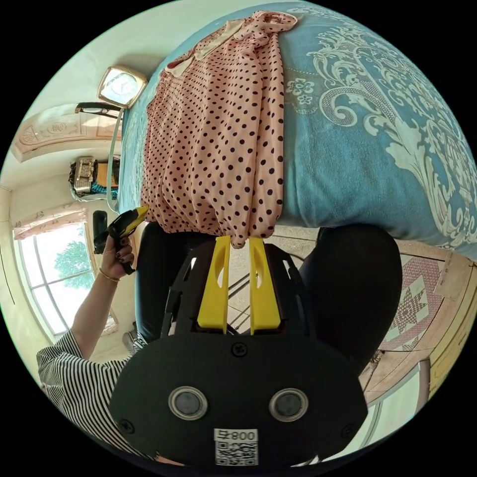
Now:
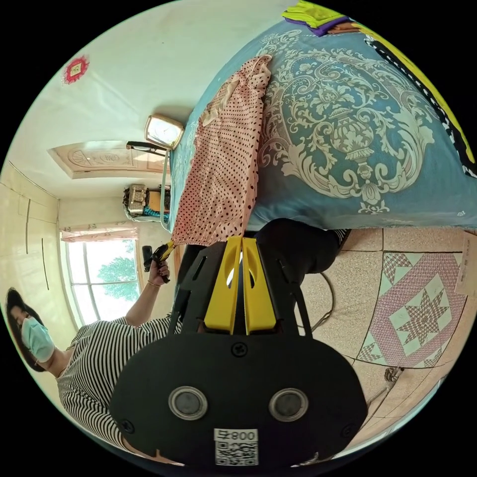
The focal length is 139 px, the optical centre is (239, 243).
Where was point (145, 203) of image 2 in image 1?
[93, 178]
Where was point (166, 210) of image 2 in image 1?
[116, 184]
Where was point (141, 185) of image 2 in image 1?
[89, 157]
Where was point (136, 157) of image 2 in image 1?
[85, 122]
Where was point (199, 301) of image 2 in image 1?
on the gripper
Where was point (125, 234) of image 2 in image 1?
[73, 218]
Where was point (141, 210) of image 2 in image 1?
[88, 187]
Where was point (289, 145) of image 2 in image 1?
[396, 118]
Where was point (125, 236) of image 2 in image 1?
[73, 221]
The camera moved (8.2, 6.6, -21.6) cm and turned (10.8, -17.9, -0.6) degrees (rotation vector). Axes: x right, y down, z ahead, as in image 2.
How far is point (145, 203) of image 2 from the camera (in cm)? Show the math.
In image 1: (93, 178)
Lens distortion: too large to triangulate
Depth by eye ≈ 243.1 cm
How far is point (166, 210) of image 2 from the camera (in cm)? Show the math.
In image 1: (116, 184)
Lens distortion: too large to triangulate
Depth by eye ≈ 274.9 cm
